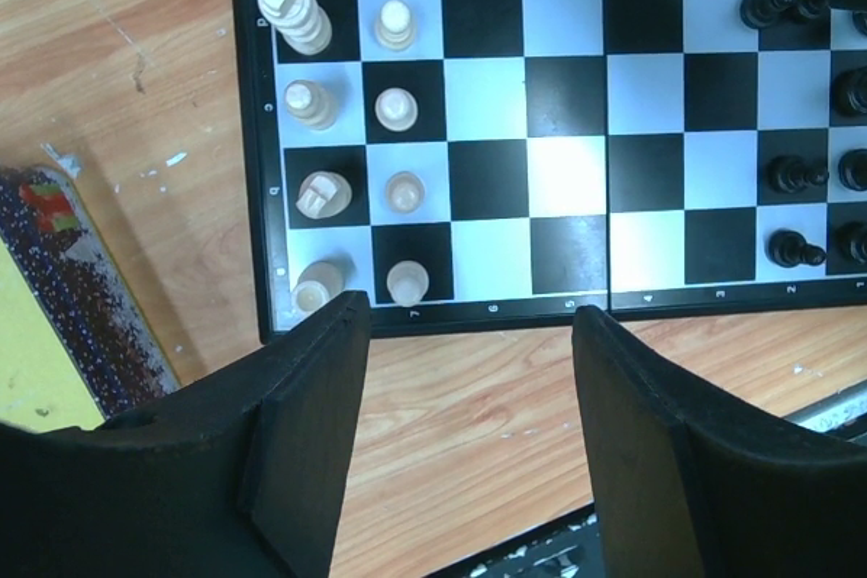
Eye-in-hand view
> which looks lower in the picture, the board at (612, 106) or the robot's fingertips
The robot's fingertips.
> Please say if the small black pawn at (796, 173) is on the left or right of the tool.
Right.
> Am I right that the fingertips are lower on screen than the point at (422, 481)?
No.
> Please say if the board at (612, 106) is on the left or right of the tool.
Right.
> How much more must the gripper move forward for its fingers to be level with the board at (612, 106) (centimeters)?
Approx. 12.0 centimeters.
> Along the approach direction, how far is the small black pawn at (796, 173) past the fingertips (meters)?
Approx. 0.101 meters.
